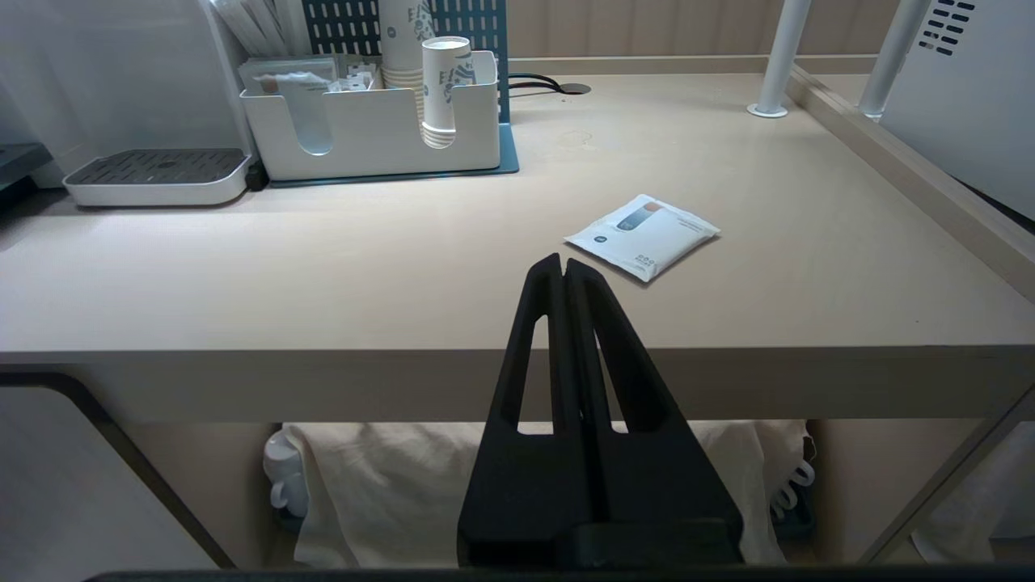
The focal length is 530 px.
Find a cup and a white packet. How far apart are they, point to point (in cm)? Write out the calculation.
Cup: at (447, 49), depth ≈ 55.8 cm
White packet: at (648, 233), depth ≈ 51.3 cm
Difference in the image plane ≈ 28.5 cm
Depth difference = 55.8 - 51.3 = 4.5 cm
Straight-line distance = sqrt(difference in the image plane^2 + depth difference^2) = sqrt(28.5^2 + 4.5^2) = 28.9 cm
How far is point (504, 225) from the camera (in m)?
0.541
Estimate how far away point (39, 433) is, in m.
0.469
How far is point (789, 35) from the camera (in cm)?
70.4
